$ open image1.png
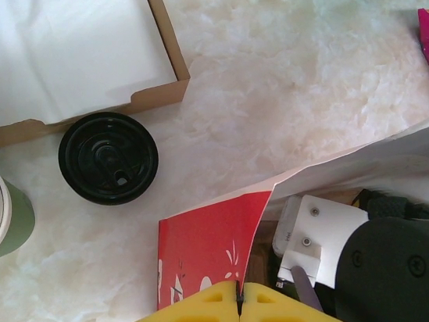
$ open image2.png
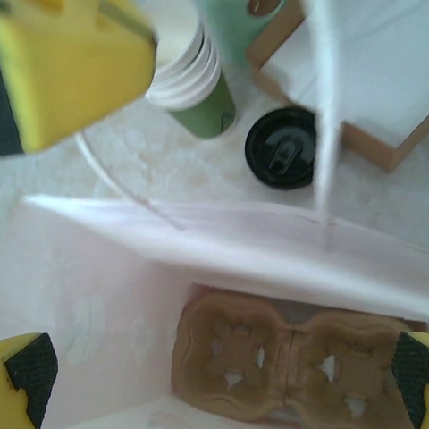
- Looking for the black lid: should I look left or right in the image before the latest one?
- Left
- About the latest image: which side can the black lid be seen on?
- Right
